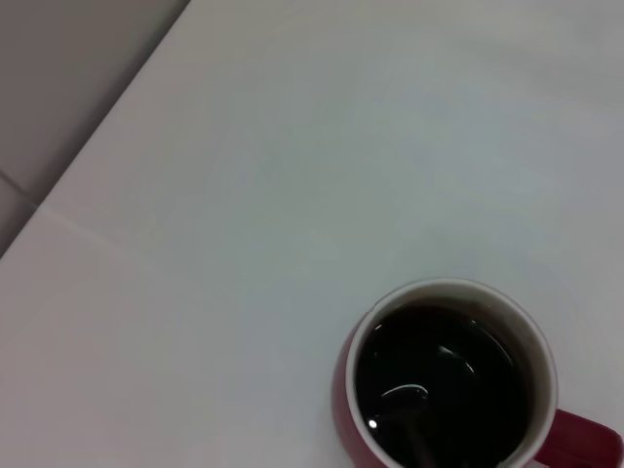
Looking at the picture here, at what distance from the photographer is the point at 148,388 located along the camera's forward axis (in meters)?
0.321

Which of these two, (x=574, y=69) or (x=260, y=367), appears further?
(x=574, y=69)

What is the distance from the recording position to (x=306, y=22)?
1.325ft

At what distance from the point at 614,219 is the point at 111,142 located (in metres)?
0.304

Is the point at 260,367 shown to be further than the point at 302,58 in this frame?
No

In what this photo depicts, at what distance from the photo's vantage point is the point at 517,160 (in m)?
0.354

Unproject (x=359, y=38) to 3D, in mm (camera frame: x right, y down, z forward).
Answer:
(36, -131, 396)

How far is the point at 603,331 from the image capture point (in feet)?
1.029

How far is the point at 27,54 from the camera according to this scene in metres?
0.319

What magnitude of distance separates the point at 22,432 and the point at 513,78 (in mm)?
350

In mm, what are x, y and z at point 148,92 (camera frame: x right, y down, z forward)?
(-103, -95, 392)

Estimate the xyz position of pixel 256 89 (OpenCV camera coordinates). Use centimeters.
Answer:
(-3.2, -9.6, 38.7)

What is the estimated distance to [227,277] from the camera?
341mm

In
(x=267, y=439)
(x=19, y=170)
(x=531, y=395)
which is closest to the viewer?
(x=531, y=395)

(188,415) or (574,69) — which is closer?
(188,415)

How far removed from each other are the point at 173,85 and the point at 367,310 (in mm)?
197

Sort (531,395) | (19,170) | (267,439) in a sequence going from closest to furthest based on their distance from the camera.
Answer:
1. (531,395)
2. (267,439)
3. (19,170)

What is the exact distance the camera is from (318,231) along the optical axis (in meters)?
0.347

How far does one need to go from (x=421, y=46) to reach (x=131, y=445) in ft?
0.972

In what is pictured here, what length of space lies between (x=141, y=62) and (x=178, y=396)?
0.755 feet

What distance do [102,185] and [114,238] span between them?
3.7cm

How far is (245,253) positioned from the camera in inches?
13.60

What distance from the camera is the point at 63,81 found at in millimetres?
354
